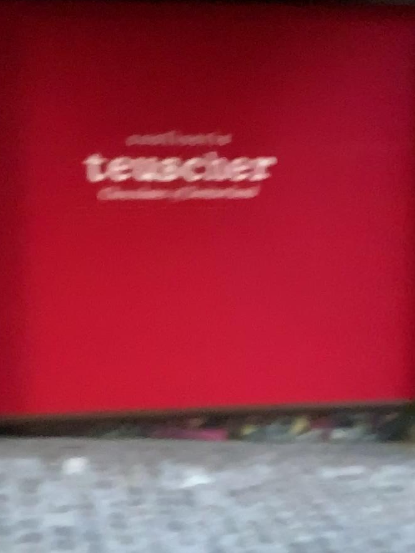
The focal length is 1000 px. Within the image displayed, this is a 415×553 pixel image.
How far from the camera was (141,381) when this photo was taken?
455 centimetres

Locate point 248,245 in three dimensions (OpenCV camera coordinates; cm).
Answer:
(19, -14, 460)

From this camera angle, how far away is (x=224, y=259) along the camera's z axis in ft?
15.0

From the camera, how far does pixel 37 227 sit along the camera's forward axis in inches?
171

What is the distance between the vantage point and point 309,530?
3727mm

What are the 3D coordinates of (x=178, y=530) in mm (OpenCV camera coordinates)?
(-104, 918, 3600)

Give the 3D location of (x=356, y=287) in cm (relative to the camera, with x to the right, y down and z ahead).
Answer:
(69, 5, 475)

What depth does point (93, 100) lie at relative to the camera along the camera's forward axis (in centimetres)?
435

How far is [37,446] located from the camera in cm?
433

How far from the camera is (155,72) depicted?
4.41 m

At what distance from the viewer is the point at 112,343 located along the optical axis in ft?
14.7

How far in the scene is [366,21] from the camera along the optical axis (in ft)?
15.1
